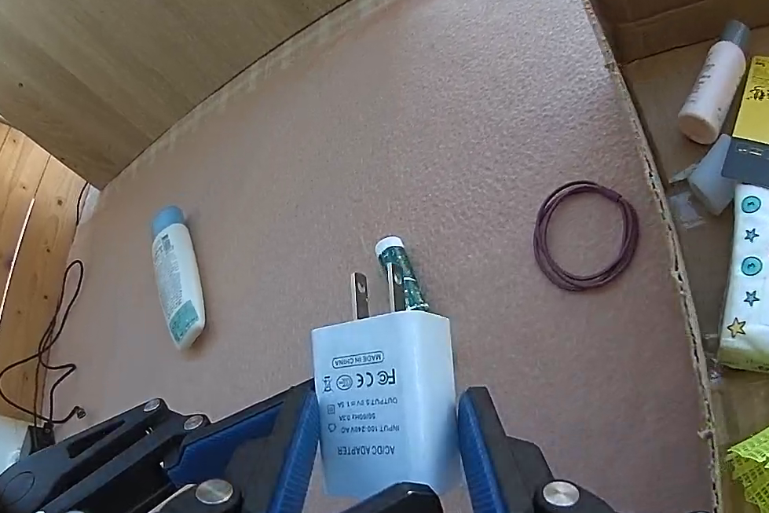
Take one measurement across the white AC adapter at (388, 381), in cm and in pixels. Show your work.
True size: about 3.5 cm
Edge pixels: (315, 387), (453, 376)
Apparent size = sqrt((453 - 315)^2 + (387 - 376)^2) = 138 px
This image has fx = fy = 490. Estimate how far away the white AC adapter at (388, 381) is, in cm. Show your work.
Distance from the camera = focal length * true size / apparent size = 490 * 3.5 / 138 = 12.4 cm
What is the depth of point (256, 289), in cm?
33.9
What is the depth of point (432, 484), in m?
0.11
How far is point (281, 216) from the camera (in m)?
0.35
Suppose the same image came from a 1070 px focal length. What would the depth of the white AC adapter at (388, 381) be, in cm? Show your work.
Distance from the camera = focal length * true size / apparent size = 1070 * 3.5 / 138 = 27.1 cm
